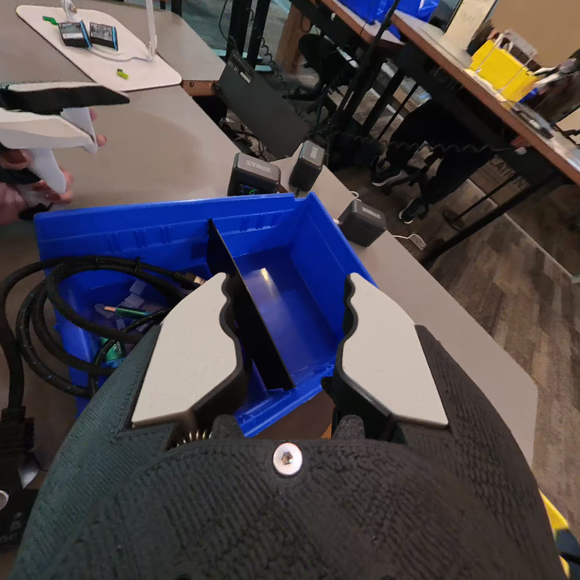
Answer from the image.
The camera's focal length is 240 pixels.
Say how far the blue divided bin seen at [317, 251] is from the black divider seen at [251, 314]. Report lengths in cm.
14.5 cm.
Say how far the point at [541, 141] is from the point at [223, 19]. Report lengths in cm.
298.8 cm.
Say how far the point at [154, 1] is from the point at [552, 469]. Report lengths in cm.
258.9 cm.
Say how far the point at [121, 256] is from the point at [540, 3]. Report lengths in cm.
161.4 cm.
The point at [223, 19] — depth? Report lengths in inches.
94.1 in.
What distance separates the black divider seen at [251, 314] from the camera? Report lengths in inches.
10.0 in.
